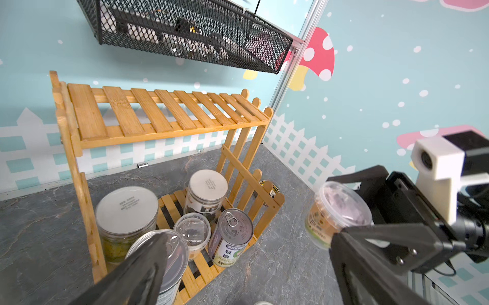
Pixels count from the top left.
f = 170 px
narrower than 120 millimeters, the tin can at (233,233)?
yes
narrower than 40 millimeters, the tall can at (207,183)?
no
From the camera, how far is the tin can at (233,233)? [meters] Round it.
0.33 meters
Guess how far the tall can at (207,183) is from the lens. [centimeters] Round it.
37 centimeters
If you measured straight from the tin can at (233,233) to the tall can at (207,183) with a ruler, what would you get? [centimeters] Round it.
11 centimeters
